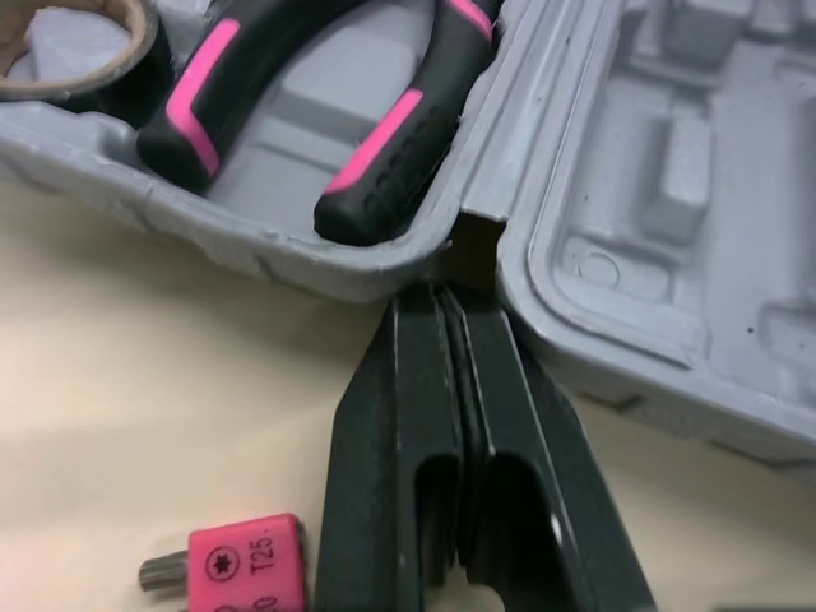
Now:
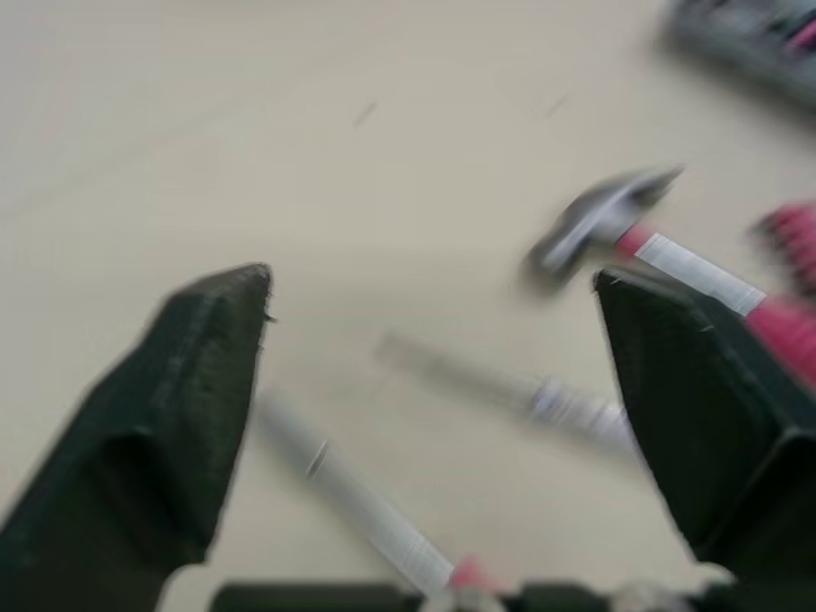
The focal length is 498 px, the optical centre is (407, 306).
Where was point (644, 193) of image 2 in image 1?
out of view
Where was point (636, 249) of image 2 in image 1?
out of view
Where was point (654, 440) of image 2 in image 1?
on the gripper
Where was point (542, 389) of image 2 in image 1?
out of view
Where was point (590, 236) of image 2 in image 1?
out of view
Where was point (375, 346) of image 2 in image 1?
out of view
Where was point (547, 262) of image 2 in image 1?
out of view
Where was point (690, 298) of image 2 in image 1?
on the gripper
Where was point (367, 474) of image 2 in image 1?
out of view
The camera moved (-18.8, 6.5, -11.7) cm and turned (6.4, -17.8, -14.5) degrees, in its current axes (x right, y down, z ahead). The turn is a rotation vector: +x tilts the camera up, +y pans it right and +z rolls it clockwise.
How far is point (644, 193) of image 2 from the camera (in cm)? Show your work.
Match in image 1: out of view, so can't triangulate
Depth by eye ≈ 21.4 cm
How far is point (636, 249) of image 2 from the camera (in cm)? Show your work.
Match in image 1: out of view, so can't triangulate
Depth by eye ≈ 20.5 cm
